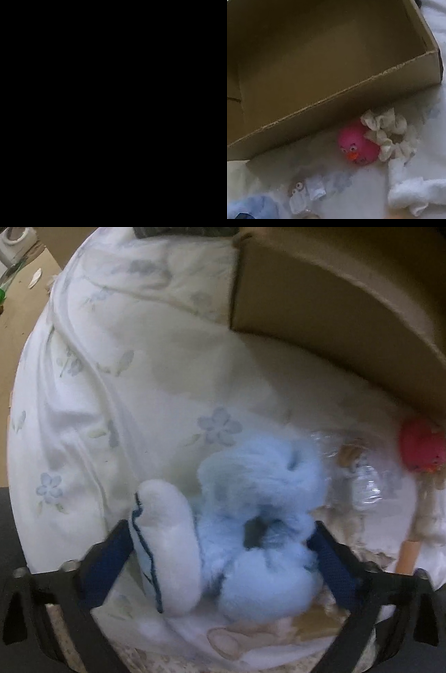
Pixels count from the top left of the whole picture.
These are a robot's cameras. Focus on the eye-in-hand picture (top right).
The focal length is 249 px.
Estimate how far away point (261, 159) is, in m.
0.315
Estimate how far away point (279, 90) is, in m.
0.324
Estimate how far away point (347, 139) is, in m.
0.231
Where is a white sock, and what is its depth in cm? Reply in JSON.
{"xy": [425, 195], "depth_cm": 18.6}
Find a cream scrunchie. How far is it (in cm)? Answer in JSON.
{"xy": [388, 132], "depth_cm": 23.0}
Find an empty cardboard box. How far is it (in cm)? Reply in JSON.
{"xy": [304, 55], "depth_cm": 31.2}
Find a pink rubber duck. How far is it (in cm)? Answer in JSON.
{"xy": [359, 144], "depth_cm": 22.9}
